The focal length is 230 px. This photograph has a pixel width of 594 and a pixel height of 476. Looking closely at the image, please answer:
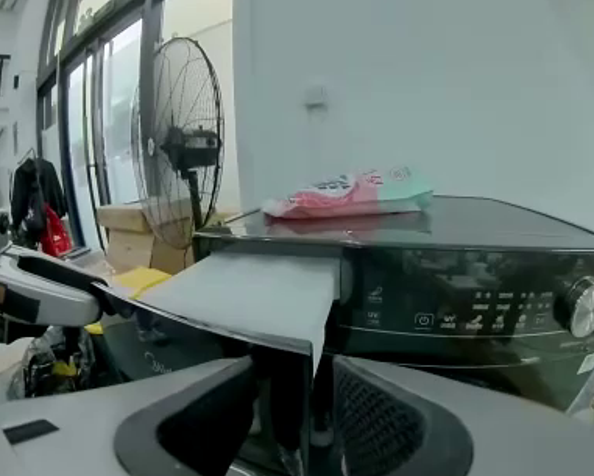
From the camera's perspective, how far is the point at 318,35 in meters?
0.828

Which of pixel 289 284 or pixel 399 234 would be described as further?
pixel 399 234

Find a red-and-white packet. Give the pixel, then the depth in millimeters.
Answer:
(351, 194), 350 millimeters

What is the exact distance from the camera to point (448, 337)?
0.210m

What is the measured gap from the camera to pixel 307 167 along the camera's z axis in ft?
3.275

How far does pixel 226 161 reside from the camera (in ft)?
4.057

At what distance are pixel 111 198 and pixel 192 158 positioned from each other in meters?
1.833

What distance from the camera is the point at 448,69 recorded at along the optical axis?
2.370 feet

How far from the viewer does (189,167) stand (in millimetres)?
871

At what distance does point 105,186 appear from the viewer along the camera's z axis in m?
1.930

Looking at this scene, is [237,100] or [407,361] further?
[237,100]

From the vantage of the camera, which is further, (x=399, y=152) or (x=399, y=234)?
(x=399, y=152)

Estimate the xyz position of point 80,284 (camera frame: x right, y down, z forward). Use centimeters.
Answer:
(-18.3, 3.9, 15.4)

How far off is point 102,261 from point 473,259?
1803 millimetres

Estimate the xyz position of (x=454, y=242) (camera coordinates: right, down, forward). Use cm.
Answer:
(14.9, 0.4, 20.1)

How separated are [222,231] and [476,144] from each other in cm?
99.0

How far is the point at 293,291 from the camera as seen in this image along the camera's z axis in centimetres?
17.3

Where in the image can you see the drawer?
(240, 294)

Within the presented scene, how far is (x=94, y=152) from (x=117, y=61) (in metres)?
0.893

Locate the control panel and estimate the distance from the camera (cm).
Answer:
(484, 305), 19.3 cm
